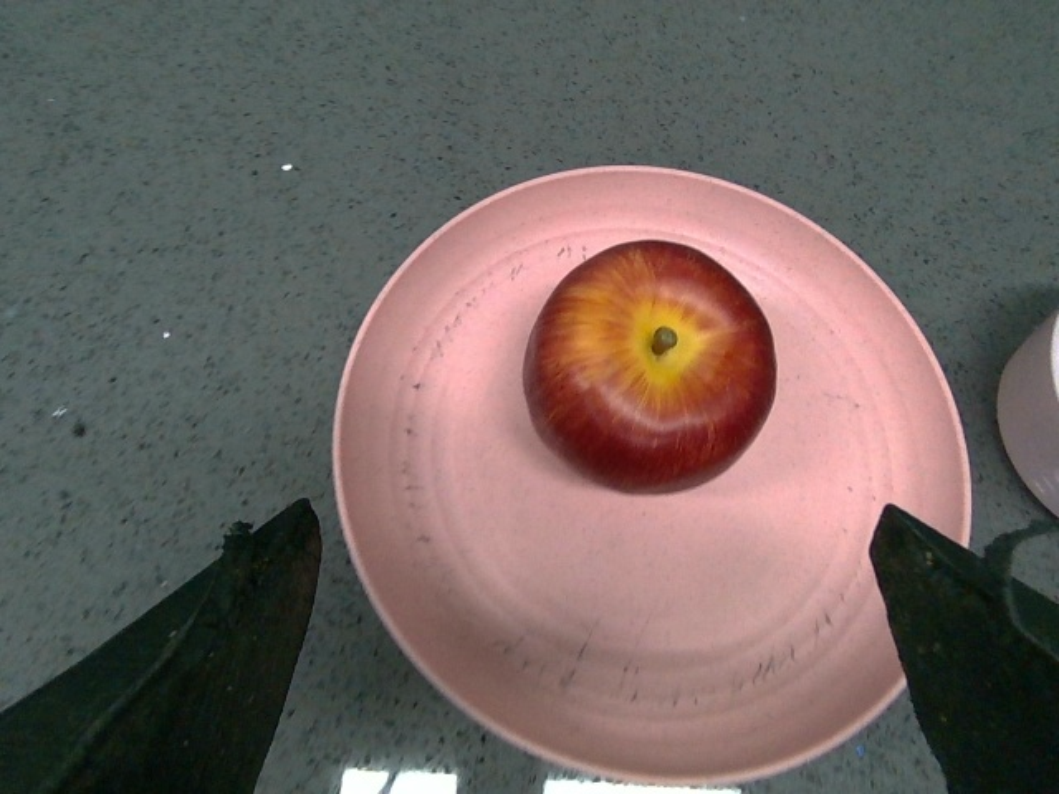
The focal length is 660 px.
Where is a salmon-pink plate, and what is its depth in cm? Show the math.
Location: (692, 636)
Endpoints: (524, 746), (769, 200)
Size in pixels = √((769 - 524)² + (746 - 200)²) = 598 px
True size ≈ 21.7 cm
Distance from the camera = focal length × true size / size in pixels = 660 × 21.7 / 598 = 23.9 cm
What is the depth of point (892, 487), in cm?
24.3
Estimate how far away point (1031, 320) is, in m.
0.29
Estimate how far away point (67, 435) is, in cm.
23.9
